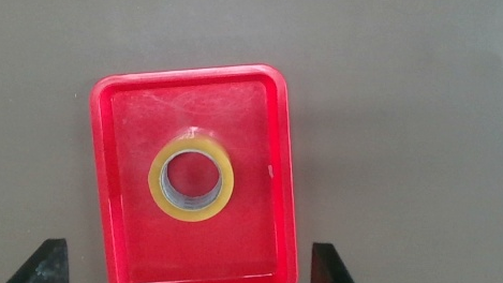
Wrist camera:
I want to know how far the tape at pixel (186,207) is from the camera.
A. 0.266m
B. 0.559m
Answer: B
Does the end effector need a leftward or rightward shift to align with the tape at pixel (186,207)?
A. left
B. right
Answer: A
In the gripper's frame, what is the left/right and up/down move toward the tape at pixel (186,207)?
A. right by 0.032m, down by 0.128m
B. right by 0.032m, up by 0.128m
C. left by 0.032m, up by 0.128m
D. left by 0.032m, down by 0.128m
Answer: D
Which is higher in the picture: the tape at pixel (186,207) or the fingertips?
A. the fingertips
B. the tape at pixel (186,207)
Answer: B
